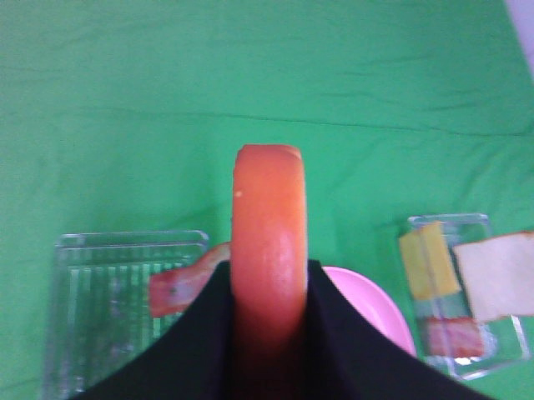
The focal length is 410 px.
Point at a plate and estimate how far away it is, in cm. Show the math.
Pixel: (365, 296)
Endpoints: (336, 266), (413, 343)
Size in the image = sqrt((413 - 336)^2 + (343 - 266)^2) = 109 px
Physical size: about 12.5 cm
Distance = focal length * physical size / size in the image = 410 * 12.5 / 109 = 47.0 cm
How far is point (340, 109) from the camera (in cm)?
61.6
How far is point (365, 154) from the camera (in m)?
0.602
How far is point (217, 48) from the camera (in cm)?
56.5
